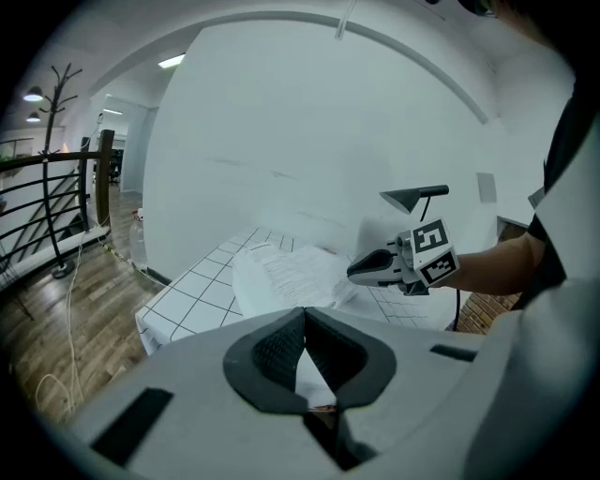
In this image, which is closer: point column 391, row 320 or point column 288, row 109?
point column 391, row 320
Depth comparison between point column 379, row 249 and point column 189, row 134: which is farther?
point column 189, row 134
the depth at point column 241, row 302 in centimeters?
27.7 centimeters
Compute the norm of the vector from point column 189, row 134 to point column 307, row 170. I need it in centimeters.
73.4 centimeters
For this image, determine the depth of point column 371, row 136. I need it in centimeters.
58.1 centimeters
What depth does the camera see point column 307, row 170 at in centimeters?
64.9 centimeters
